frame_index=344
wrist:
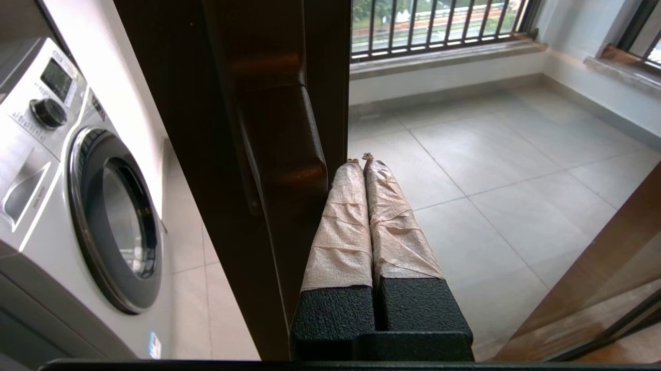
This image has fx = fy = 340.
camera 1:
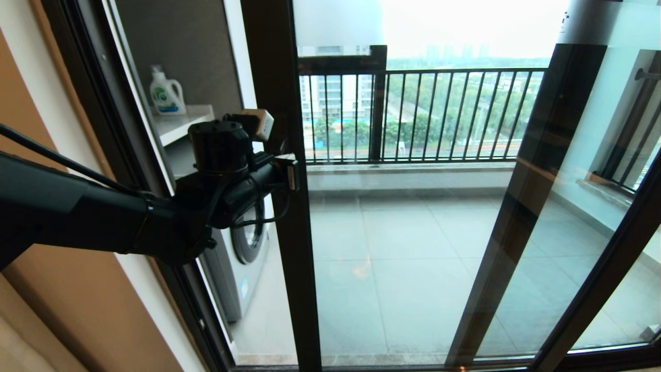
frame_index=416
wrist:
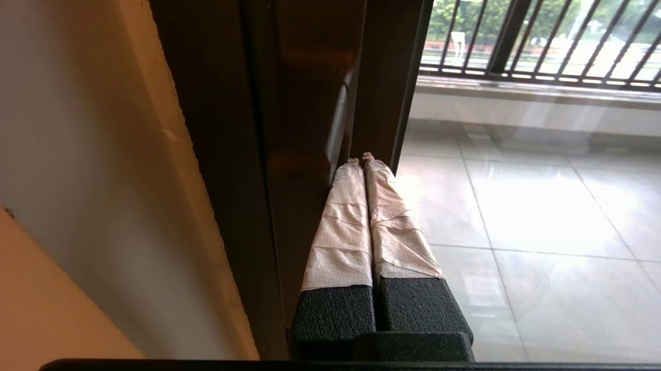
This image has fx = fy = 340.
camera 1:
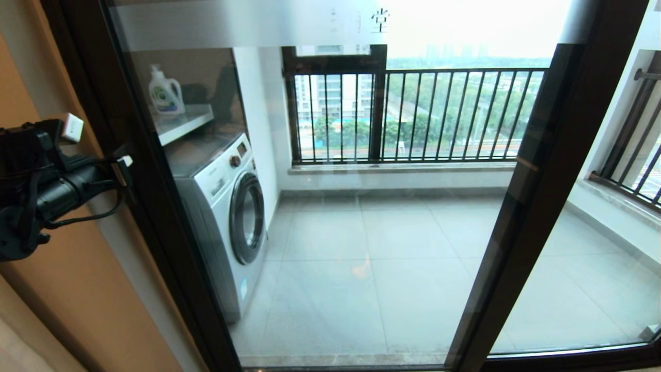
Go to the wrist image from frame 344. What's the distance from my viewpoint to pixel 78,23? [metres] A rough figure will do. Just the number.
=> 0.9
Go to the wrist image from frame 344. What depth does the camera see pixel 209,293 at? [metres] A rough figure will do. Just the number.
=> 1.2
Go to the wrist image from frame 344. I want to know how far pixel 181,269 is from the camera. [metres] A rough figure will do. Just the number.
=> 1.3
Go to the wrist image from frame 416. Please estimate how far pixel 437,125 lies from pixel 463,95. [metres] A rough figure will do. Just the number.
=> 0.2
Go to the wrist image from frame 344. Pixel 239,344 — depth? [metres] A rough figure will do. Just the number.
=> 1.1
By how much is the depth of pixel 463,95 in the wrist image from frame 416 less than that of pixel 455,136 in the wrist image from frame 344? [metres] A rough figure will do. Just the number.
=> 0.3
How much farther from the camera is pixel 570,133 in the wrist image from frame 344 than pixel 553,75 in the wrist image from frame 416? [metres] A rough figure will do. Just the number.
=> 0.3
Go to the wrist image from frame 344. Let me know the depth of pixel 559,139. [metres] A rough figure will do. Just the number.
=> 2.0
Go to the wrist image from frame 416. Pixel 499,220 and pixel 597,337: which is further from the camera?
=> pixel 499,220
